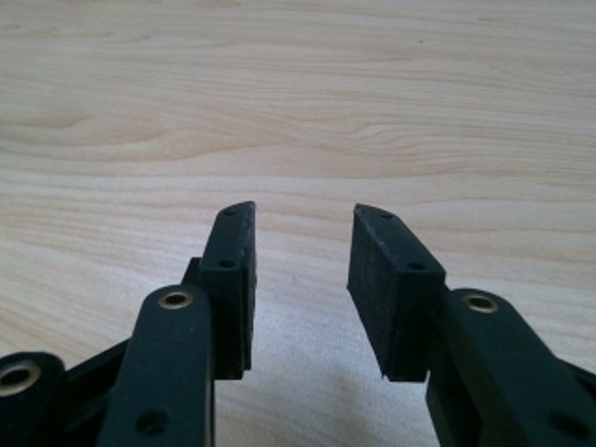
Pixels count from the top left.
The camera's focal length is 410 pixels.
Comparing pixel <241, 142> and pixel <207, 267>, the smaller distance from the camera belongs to pixel <207, 267>.
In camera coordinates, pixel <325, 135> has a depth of 21 cm.
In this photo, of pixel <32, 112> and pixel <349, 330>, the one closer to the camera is pixel <349, 330>.
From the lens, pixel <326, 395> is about 13 cm away.
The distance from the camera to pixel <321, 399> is 13 cm.
